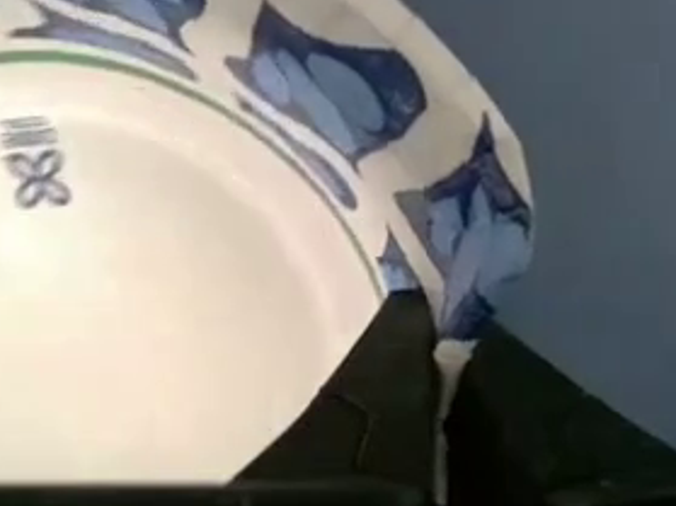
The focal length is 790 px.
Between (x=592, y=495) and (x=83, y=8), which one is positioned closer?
(x=592, y=495)

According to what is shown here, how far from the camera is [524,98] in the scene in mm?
161

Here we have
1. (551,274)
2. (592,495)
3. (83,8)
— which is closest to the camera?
(592,495)

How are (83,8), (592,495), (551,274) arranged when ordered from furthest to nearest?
(551,274), (83,8), (592,495)

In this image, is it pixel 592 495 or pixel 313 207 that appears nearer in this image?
pixel 592 495

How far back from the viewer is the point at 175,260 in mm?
142

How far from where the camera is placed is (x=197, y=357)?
0.14 m

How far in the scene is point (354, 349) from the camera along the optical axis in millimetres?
86

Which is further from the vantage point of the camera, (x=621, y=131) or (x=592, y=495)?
(x=621, y=131)

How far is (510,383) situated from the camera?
3.03 inches

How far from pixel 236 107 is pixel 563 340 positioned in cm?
9.8

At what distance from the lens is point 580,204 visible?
17.2 centimetres

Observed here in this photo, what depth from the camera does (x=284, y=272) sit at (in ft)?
0.46

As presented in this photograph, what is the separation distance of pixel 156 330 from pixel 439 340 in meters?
0.07

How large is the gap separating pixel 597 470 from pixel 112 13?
105 millimetres

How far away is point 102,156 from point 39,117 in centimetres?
1.3

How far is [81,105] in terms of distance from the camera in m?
0.14

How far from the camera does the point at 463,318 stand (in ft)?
0.31

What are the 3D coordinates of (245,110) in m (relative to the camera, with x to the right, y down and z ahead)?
(-0.016, -0.024, 0.133)

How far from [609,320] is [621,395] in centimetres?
2.1

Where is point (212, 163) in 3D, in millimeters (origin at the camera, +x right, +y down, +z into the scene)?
(-22, -16, 139)

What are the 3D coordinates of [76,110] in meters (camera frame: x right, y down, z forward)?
(-0.046, -0.025, 0.138)
